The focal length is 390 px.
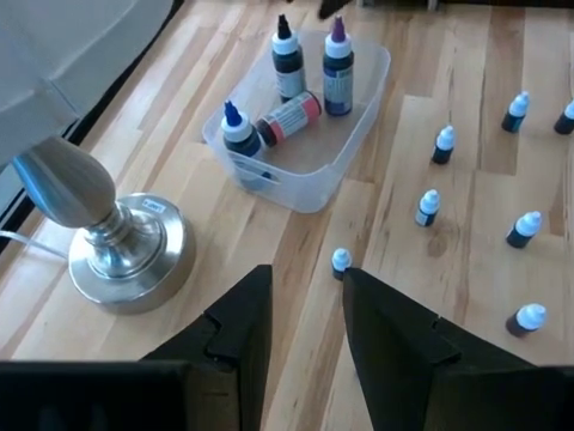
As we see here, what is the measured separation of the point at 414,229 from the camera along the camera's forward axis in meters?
0.405

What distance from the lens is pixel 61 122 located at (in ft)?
0.462

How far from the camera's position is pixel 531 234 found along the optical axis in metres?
0.356

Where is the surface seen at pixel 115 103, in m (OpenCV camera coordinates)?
(-0.255, -0.166, 0.568)

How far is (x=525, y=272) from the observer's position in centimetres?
36.8

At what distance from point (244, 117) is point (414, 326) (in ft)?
1.178

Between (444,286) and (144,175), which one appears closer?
(444,286)

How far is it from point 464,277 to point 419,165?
0.455 feet

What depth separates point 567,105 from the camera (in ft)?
1.532

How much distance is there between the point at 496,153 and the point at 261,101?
0.990 feet

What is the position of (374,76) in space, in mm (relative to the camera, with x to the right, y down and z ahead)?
(119, -189, 528)

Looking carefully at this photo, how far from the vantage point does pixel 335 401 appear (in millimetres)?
330

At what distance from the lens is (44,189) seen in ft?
0.906

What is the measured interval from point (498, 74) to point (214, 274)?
441 millimetres

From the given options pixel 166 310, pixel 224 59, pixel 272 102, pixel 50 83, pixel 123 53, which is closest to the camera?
pixel 50 83

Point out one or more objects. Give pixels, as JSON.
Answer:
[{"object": "clear plastic tub", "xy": [306, 180]}]

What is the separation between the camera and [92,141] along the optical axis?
1.746ft

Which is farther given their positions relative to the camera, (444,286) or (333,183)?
(333,183)
